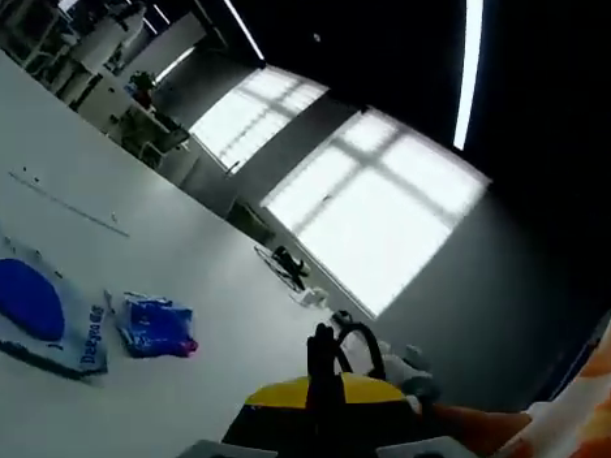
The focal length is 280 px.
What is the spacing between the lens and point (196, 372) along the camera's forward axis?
32.2cm

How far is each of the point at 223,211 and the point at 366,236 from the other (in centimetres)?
136.6

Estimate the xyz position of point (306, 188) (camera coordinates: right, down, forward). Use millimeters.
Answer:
(12, -456, 3026)

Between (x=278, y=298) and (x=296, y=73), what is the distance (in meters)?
4.039

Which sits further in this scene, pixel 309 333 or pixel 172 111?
pixel 172 111

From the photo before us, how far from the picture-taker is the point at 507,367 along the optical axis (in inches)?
63.26

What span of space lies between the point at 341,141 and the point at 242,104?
1.984 meters

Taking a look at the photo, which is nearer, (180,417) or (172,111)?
(180,417)

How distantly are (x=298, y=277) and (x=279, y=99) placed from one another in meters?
3.135

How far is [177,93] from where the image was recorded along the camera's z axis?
4.973m

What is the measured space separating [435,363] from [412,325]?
39.2 cm

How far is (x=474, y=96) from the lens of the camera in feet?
5.400

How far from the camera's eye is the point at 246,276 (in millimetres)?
944

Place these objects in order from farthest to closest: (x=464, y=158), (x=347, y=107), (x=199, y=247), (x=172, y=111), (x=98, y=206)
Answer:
(x=172, y=111), (x=347, y=107), (x=464, y=158), (x=199, y=247), (x=98, y=206)

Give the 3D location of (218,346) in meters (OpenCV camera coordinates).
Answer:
(-0.154, 0.199, 0.426)

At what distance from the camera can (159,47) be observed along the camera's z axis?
157.89 inches

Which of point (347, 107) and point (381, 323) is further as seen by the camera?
point (347, 107)

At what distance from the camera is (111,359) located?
0.217 meters

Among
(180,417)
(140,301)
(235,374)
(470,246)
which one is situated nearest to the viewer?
(180,417)

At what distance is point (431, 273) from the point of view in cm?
218.8

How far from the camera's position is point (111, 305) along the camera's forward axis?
0.936 ft

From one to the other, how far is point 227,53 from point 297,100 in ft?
9.774

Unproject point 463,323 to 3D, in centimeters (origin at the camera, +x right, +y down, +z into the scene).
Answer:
(131.2, 77.0, 192.0)
